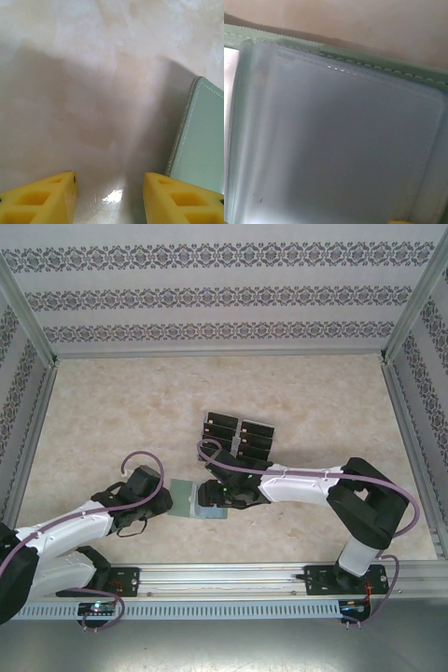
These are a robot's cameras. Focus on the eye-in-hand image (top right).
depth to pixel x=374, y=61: 9.0 centimetres.
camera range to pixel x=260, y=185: 10.8 centimetres.
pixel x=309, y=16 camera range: 9.9 centimetres.
